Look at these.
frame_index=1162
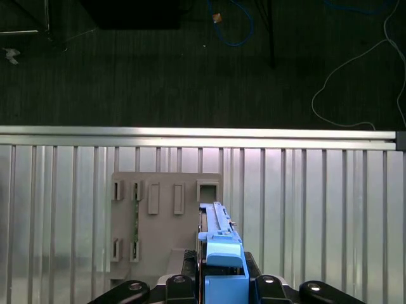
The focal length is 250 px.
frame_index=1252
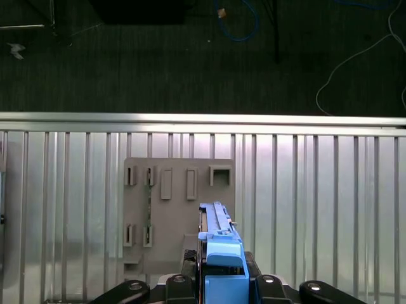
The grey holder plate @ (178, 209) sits 0.5 m from the camera.
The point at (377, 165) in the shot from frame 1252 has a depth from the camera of 0.5 m.
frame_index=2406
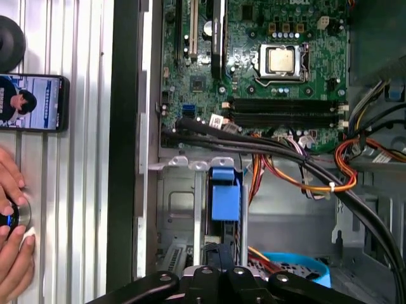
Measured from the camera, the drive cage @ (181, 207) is 0.3 m away.
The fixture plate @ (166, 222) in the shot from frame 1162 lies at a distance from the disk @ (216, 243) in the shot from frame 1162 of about 0.4 m.
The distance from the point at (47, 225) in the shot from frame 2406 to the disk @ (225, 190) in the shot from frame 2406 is 0.3 m.
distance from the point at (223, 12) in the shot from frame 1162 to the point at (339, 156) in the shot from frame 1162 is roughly 1.1 m
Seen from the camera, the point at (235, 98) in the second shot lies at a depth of 1.3 m.
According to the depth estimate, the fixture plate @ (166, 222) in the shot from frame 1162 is 0.5 m from the camera.
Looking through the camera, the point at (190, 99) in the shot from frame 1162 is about 1.3 m away.
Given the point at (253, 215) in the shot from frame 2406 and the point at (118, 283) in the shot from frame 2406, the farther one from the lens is the point at (253, 215) in the shot from frame 2406.
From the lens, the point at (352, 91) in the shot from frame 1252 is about 1.3 m away.
